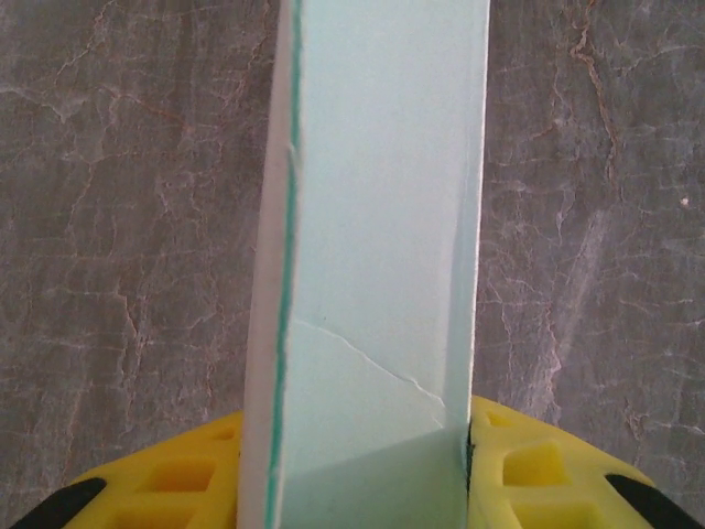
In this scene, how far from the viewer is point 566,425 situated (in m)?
0.174

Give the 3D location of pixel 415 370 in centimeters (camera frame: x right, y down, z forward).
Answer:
(1.2, 1.8, 7.3)

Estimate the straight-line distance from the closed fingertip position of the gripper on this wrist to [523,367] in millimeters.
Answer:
110

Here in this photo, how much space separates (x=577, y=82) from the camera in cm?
19.2

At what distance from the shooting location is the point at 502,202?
185 millimetres

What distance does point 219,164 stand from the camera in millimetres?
185

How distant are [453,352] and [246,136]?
0.146 metres

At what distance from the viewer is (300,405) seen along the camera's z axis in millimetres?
68

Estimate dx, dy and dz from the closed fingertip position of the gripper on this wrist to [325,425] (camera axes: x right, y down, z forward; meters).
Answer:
(-0.005, -0.009, -0.025)

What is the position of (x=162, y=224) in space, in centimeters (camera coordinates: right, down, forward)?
(-7.7, -1.7, 18.1)

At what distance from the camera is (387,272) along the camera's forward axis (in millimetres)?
73

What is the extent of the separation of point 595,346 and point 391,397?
0.144 meters

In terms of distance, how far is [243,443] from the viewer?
0.069m

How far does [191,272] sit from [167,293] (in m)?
0.013

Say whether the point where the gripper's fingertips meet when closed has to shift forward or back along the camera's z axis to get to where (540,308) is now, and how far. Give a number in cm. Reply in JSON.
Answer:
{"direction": "forward", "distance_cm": 8.6}

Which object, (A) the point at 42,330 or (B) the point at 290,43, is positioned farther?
(A) the point at 42,330

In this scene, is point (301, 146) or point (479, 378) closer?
point (301, 146)

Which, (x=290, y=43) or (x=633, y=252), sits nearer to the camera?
(x=290, y=43)

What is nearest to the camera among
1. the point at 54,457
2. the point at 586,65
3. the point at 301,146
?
the point at 301,146

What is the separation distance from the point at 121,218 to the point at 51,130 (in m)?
0.051

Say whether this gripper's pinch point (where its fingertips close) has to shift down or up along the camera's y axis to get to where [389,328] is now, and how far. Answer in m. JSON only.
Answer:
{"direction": "up", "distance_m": 0.024}

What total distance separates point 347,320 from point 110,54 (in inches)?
7.40

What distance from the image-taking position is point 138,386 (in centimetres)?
17.3

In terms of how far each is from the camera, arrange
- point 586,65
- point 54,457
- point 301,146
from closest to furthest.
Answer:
point 301,146
point 54,457
point 586,65

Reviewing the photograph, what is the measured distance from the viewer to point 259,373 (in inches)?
2.73

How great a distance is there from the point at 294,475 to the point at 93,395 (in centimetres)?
14.3

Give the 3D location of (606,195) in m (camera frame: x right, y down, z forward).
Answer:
(0.112, -0.030, 0.186)
